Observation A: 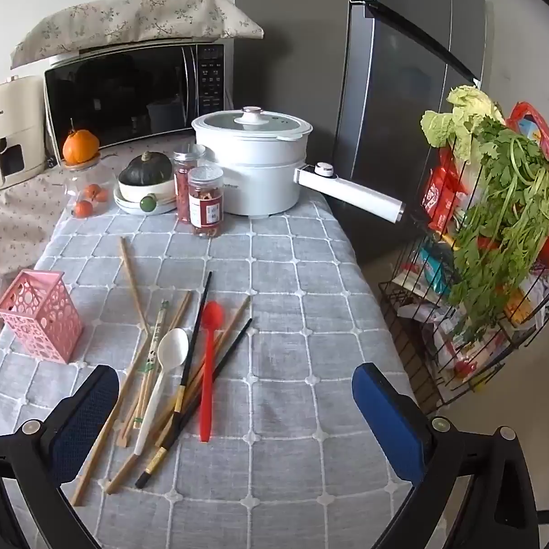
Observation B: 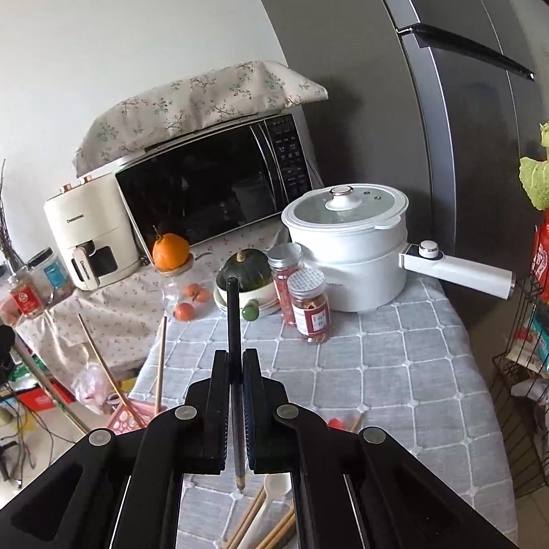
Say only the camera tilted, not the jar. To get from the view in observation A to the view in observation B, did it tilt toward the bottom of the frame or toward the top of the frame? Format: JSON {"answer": "toward the top of the frame"}
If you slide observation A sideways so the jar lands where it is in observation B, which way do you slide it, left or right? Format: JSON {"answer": "right"}
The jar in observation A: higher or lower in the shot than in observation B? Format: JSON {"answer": "higher"}
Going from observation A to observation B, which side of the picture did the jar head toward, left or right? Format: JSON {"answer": "right"}
